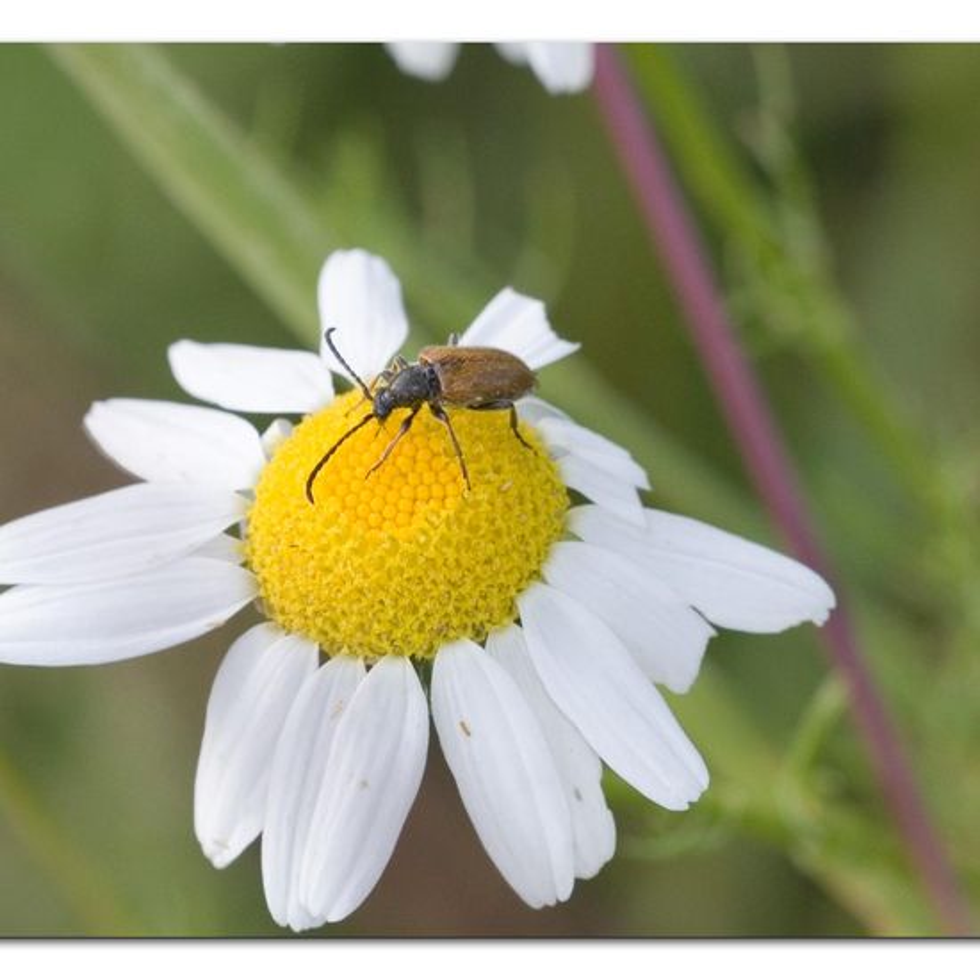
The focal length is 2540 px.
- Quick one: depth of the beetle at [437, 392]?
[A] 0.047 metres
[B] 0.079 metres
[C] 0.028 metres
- B
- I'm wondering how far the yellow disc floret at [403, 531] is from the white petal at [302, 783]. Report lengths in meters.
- 0.008 metres
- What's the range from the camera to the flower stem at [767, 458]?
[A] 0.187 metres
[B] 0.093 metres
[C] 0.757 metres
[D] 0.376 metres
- B
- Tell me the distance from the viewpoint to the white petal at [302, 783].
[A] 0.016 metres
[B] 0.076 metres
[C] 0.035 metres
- B
